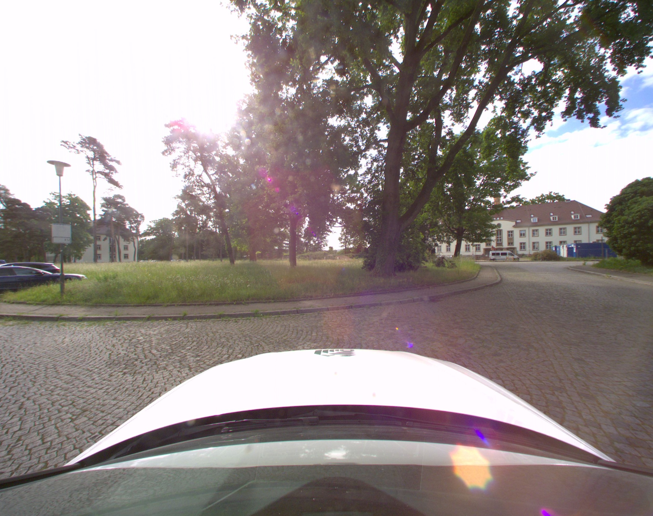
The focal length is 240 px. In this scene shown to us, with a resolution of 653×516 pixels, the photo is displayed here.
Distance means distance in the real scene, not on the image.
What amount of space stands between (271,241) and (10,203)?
54248 millimetres

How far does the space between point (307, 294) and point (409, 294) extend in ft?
13.3

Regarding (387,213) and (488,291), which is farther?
(387,213)

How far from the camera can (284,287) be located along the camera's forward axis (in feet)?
32.5

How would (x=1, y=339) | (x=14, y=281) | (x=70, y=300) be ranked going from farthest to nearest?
1. (x=14, y=281)
2. (x=70, y=300)
3. (x=1, y=339)

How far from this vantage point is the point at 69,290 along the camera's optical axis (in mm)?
9512

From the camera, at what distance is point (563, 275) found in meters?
16.2

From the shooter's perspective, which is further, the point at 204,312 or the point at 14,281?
the point at 14,281

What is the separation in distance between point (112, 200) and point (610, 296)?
83.7 metres

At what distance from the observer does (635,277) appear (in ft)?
46.9

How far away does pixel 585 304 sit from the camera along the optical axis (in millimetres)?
7229

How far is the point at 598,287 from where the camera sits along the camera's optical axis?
10400 millimetres

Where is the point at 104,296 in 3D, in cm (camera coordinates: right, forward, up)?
(-827, 893, -146)

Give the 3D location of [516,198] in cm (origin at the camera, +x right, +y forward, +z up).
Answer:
(2449, 3229, 755)

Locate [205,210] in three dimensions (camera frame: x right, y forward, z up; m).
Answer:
(-15.50, 30.26, 5.70)

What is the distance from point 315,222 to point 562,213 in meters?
92.4

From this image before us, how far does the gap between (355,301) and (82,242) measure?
83659 millimetres

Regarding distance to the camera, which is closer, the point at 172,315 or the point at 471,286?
the point at 172,315

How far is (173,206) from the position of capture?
63.2 meters

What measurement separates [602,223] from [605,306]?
20.2 m

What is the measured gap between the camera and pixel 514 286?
1192 centimetres

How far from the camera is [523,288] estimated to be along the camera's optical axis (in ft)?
36.0

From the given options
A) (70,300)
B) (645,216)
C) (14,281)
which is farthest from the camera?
(645,216)
